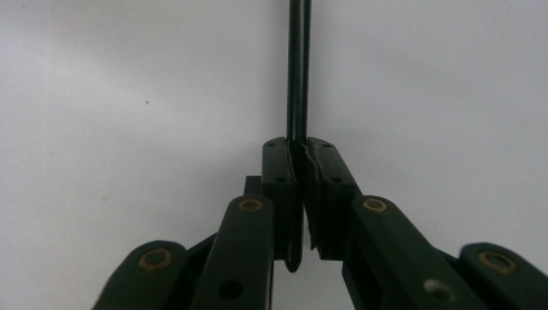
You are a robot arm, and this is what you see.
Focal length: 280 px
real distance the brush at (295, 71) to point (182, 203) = 3.0 inches
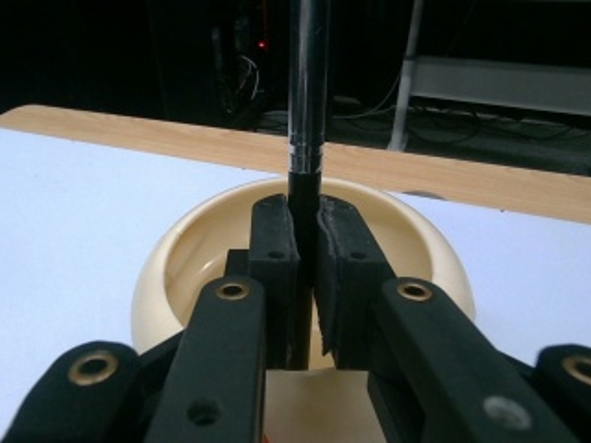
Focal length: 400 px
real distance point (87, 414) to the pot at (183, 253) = 3.3 inches
